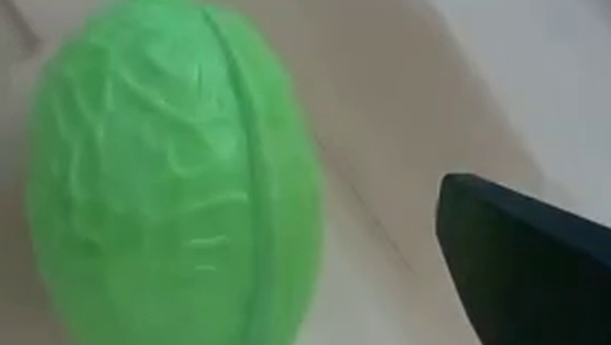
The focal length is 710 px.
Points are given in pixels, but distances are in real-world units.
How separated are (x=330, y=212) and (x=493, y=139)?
0.123ft

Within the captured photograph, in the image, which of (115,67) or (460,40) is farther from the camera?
(460,40)

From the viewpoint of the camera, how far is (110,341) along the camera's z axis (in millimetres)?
109

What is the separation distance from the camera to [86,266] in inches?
4.10

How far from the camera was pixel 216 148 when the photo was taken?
106 millimetres

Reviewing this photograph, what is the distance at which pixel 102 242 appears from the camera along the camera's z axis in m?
0.103

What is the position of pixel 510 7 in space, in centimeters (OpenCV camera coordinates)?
(4.3, -3.5, 16.1)

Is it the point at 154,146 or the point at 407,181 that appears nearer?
the point at 154,146

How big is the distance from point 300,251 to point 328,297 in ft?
0.138

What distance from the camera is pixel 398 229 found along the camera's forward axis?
0.516ft

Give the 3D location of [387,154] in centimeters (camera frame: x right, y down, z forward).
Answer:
(1.6, -0.4, 15.6)

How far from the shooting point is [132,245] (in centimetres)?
10.4

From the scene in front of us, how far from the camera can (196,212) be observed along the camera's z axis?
105 millimetres

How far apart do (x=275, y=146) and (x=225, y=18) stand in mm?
23

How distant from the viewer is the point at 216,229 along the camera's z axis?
4.18 inches

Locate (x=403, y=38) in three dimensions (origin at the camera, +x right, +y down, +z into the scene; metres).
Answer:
(0.020, -0.028, 0.156)

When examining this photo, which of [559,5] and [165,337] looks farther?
[559,5]

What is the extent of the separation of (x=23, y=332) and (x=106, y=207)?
5.4cm

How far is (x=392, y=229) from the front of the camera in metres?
0.157

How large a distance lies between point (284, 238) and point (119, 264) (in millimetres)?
25

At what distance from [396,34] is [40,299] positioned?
9.2 cm
